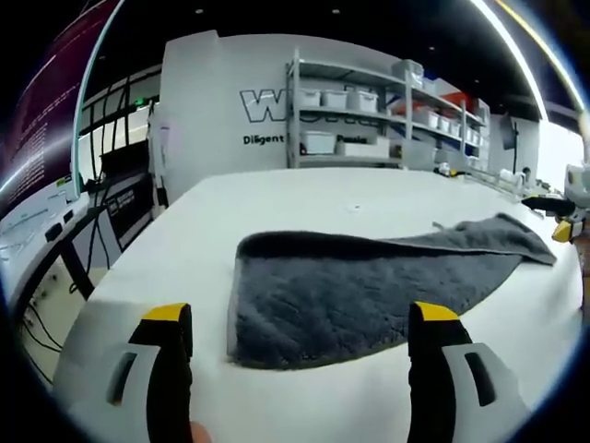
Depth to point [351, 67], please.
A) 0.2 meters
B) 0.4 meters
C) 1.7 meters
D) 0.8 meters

C) 1.7 meters

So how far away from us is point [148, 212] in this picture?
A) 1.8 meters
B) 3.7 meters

A) 1.8 meters

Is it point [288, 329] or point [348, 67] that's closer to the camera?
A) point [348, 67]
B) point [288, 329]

B) point [288, 329]

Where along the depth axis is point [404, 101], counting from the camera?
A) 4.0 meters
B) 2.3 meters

B) 2.3 meters

